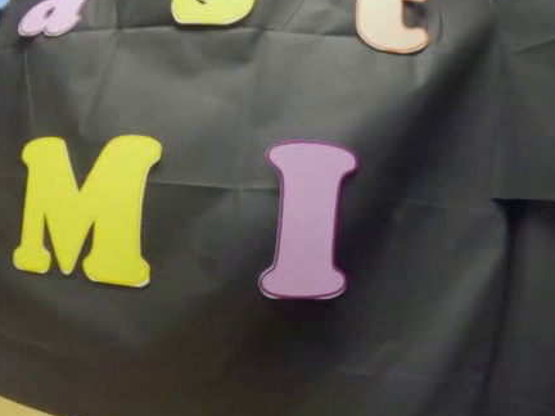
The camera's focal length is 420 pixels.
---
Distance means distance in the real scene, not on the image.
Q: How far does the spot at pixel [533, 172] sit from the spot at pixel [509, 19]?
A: 50.4 centimeters
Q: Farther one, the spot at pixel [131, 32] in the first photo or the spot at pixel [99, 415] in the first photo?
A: the spot at pixel [131, 32] in the first photo
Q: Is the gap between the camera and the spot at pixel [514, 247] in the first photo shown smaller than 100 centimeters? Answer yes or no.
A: yes
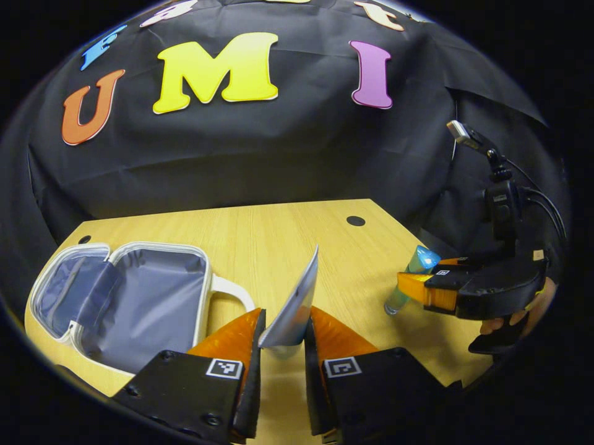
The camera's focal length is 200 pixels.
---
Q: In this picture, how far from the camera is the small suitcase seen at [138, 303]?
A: 23.2 centimeters
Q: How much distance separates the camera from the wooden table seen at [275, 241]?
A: 42.6 centimeters
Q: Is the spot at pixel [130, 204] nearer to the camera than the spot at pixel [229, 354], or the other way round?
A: the spot at pixel [229, 354]
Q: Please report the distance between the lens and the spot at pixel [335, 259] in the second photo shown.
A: 37.9 centimeters
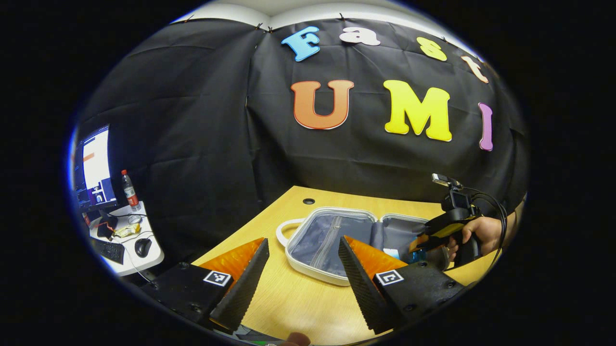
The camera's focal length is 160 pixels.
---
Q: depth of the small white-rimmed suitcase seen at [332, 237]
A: 36.4 centimeters
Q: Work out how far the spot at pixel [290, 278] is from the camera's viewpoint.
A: 26.7 centimeters
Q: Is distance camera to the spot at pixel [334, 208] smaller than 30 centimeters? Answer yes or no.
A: no
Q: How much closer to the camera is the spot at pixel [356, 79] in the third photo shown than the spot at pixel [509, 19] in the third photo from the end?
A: 27.7 centimeters
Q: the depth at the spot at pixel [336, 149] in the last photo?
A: 69.7 centimeters
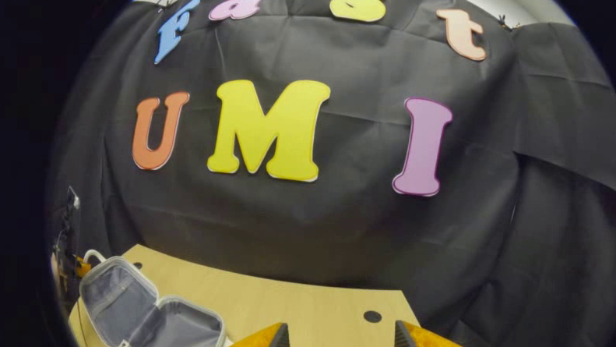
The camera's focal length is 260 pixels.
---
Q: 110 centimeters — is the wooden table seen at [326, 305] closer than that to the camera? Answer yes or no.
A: yes
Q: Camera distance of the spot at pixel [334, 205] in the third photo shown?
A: 62.4 centimeters
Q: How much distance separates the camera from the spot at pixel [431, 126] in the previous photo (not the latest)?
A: 47.8 centimeters
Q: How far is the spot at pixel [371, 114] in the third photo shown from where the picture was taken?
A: 58.4 centimeters
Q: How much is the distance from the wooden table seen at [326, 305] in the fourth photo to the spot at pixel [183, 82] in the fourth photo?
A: 98.3 centimeters
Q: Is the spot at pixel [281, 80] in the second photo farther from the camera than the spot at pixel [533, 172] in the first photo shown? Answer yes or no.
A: no
